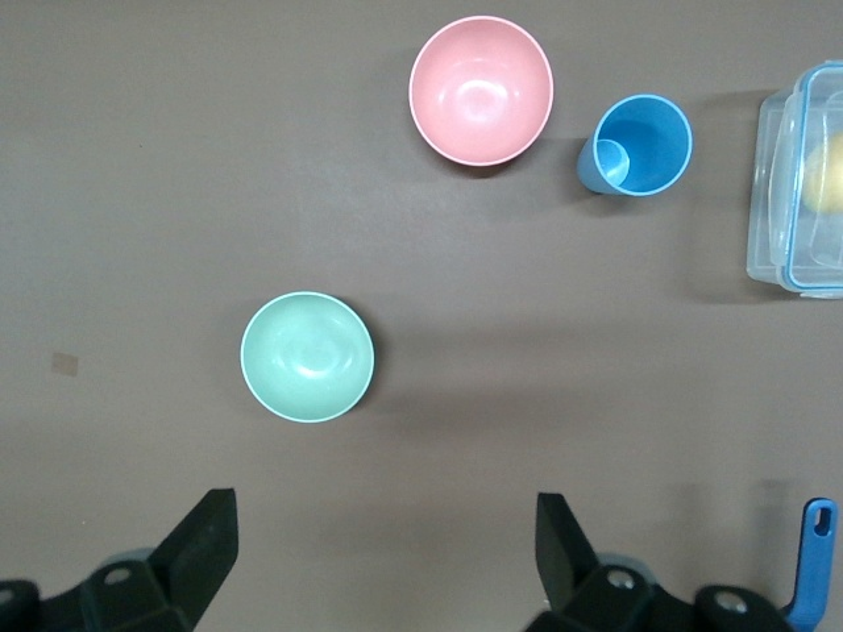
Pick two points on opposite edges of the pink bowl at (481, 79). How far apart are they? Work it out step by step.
True size ≈ 13.4 cm
Edges: (410, 90), (552, 90)
Size in pixels = 552 − 410 = 142 px
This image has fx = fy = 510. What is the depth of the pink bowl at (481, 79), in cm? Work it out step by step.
Depth = focal length × true size ÷ size in pixels = 510 × 13.4 ÷ 142 = 48.1 cm
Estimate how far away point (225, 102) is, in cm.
53.6
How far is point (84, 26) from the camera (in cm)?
53.0
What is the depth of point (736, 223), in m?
0.538
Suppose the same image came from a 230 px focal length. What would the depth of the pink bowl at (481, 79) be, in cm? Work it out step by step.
Depth = focal length × true size ÷ size in pixels = 230 × 13.4 ÷ 142 = 21.7 cm
